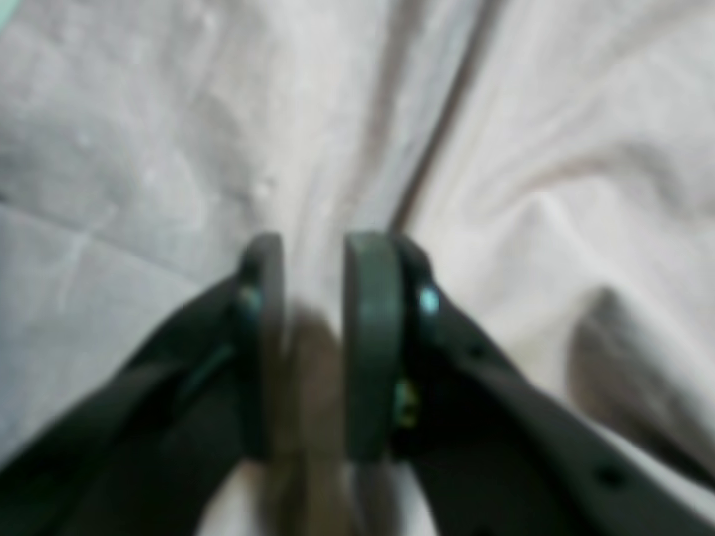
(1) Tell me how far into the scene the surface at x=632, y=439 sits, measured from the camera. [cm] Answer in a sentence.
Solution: The z-distance from the camera to the surface at x=632, y=439 is 15.0 centimeters.
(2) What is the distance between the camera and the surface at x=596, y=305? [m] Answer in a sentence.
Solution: From the viewpoint of this photo, the surface at x=596, y=305 is 0.150 meters away.
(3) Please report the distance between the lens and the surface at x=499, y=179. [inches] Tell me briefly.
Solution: The depth of the surface at x=499, y=179 is 6.2 inches.
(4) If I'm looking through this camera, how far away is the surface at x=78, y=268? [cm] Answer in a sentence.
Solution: From the viewpoint of this photo, the surface at x=78, y=268 is 14.7 centimeters away.
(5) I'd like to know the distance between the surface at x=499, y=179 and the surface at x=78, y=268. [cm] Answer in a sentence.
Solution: In the real scene, the surface at x=499, y=179 and the surface at x=78, y=268 are separated by 12.1 centimeters, point to point.
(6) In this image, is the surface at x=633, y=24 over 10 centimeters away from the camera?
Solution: yes
